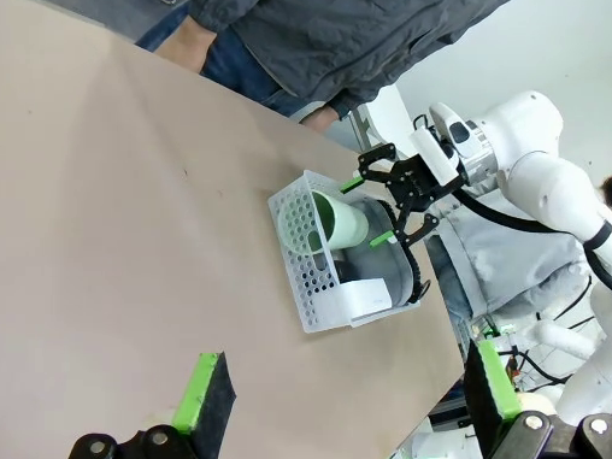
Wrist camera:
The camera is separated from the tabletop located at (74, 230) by 336 mm.
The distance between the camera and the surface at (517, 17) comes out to 2238 mm.
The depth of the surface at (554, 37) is 2410 mm.
